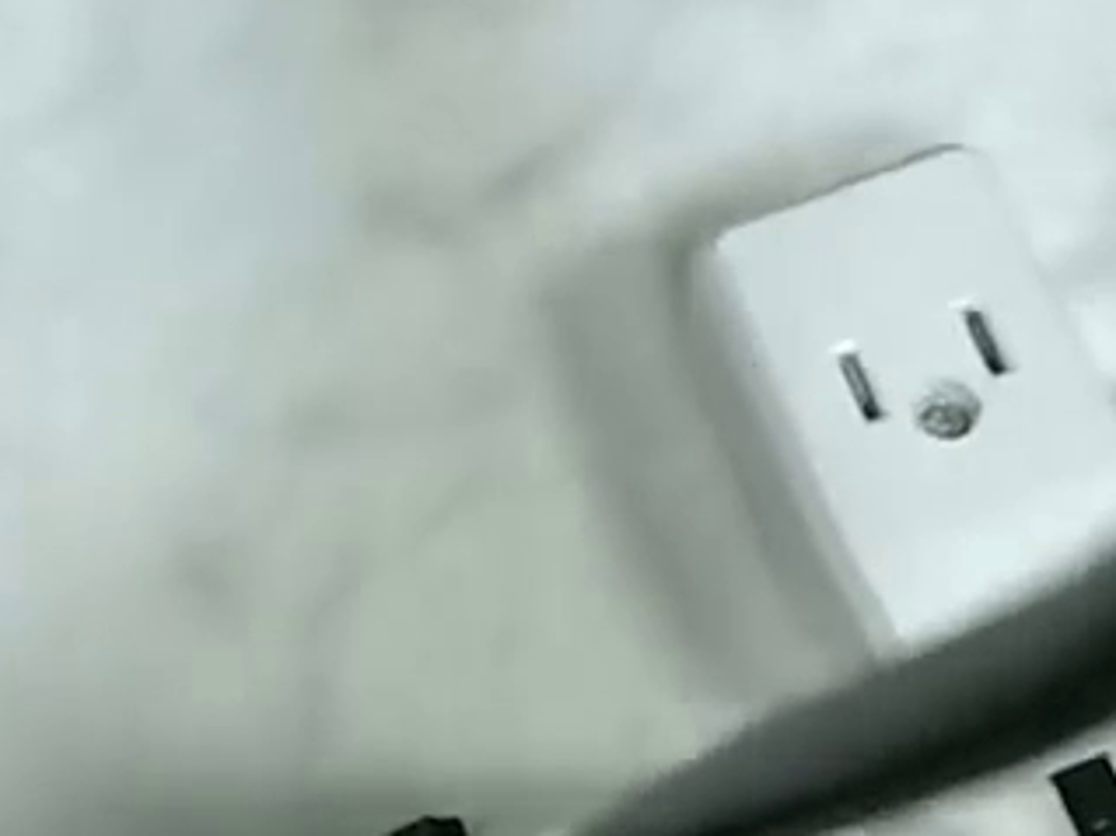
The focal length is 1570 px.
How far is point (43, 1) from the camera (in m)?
0.145
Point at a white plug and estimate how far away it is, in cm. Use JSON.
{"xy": [928, 445], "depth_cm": 14.3}
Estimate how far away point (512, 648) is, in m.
0.138
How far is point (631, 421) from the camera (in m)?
0.142
